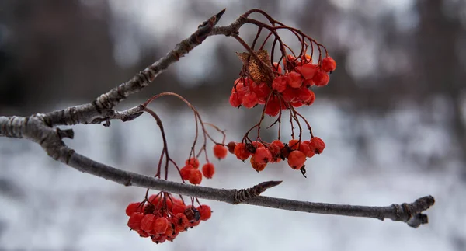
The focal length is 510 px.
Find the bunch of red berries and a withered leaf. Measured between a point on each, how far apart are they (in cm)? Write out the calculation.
Bunch of red berries: pixel (284, 85), depth ≈ 26.4 cm
Withered leaf: pixel (257, 66), depth ≈ 27.7 cm
Difference across the image ≈ 1.8 cm
Depth difference = 27.7 - 26.4 = 1.3 cm
Straight-line distance = √(difference across the image² + depth difference²) = √(1.8² + 1.3²) = 2.2 cm
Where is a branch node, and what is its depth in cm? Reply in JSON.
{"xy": [253, 191], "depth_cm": 25.6}
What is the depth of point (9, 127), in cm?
23.8
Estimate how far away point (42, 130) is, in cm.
23.5
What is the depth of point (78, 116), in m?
0.246
